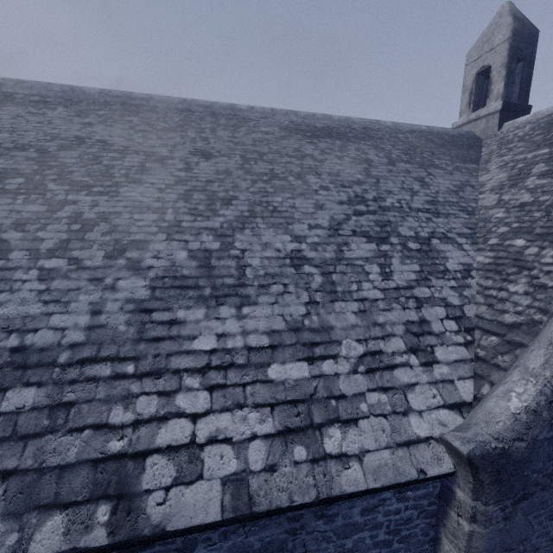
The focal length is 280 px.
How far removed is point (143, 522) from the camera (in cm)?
250

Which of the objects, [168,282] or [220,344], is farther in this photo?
[168,282]

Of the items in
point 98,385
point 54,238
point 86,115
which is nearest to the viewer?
point 98,385

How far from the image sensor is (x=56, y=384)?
10.0 ft

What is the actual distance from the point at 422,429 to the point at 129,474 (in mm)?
3324

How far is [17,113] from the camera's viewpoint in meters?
6.31

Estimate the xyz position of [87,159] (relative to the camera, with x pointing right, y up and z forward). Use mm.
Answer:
(-3809, 2362, 5578)

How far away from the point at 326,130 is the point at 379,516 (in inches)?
341

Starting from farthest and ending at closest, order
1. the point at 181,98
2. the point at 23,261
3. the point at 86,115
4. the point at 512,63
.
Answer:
1. the point at 512,63
2. the point at 181,98
3. the point at 86,115
4. the point at 23,261

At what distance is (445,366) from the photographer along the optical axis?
4016mm

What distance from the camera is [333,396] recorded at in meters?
3.49

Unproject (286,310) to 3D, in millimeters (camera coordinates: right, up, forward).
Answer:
(148, -509, 4121)

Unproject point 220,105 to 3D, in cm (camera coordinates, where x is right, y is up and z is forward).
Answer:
(-160, 490, 794)

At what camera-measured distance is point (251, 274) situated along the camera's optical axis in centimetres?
441

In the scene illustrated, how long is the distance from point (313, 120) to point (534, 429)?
8.61m

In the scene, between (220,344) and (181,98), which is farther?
(181,98)

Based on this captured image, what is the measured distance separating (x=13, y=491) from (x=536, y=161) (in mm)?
10562

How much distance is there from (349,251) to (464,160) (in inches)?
243

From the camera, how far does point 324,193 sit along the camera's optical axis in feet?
19.9

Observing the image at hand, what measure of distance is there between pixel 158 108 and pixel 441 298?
8.24 metres

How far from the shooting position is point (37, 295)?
11.9ft

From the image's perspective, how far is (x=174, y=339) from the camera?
358 cm

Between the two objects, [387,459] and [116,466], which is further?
[387,459]
